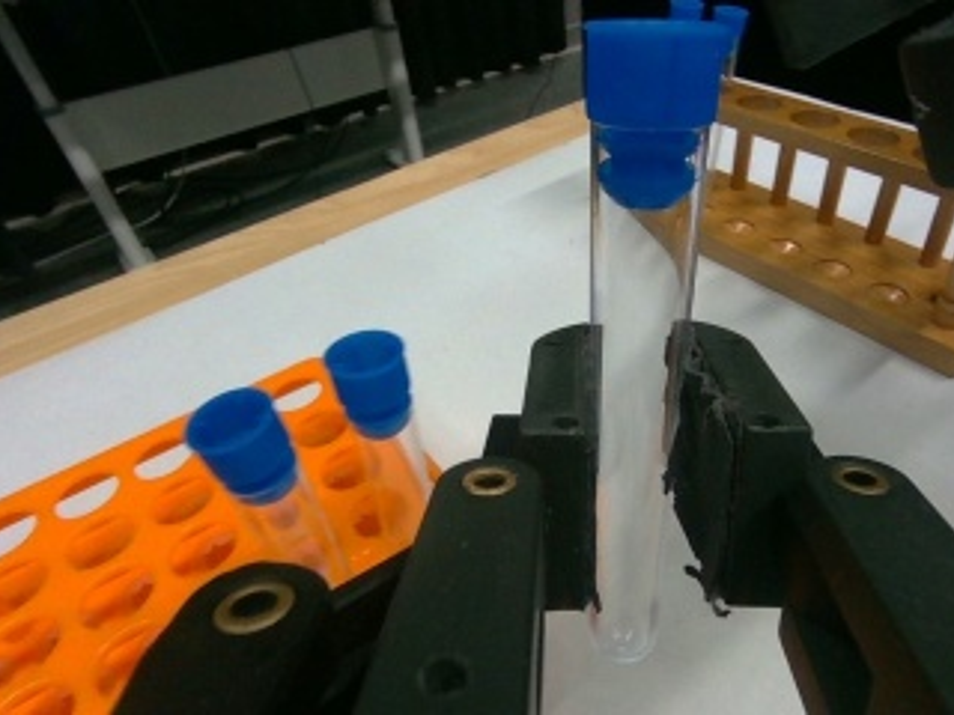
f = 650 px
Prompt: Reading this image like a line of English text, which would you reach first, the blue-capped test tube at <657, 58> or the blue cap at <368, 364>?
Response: the blue cap

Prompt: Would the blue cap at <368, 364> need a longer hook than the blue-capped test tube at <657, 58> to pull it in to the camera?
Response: yes

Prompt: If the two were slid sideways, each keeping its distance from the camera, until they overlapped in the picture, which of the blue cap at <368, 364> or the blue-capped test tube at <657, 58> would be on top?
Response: the blue-capped test tube

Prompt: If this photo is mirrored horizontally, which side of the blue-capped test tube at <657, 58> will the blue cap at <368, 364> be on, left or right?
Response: right

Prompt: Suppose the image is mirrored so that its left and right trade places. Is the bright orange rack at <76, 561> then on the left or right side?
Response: right

